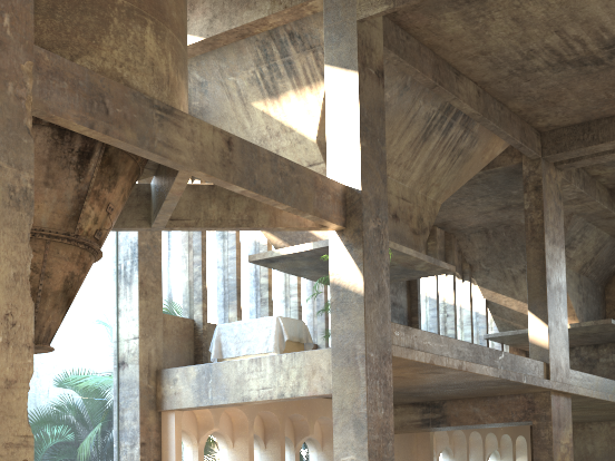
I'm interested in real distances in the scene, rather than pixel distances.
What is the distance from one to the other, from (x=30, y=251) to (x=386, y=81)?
33.0 feet

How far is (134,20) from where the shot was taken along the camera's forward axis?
11959 millimetres

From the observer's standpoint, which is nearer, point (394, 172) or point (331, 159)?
point (331, 159)

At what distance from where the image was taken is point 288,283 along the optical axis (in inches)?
817

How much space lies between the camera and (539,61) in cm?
1805

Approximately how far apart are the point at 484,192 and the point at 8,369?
54.2 feet

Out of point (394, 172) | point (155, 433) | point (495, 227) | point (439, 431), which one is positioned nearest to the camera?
point (155, 433)

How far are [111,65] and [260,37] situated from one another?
5.84m

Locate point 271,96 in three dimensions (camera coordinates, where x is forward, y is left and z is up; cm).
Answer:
(1744, 59, 221)

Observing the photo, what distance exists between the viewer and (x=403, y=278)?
2002 centimetres

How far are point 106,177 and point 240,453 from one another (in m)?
7.70

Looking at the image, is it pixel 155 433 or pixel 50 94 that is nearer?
pixel 50 94

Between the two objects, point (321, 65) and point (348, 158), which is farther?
point (321, 65)

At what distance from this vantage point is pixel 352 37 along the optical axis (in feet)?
50.4

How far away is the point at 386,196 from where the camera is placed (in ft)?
49.9

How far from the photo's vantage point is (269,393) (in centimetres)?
1542

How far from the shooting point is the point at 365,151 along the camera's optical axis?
49.0ft

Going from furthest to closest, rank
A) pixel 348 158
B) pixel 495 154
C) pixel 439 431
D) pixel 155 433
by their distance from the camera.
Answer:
pixel 439 431 > pixel 495 154 > pixel 155 433 > pixel 348 158

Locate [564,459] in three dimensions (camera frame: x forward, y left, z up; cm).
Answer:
(1987, -540, -473)

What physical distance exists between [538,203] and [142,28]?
1131cm

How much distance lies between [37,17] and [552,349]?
12.8 metres

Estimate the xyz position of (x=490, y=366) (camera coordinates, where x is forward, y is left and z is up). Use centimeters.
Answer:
(1733, -328, -241)

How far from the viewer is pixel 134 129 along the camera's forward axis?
37.7 feet
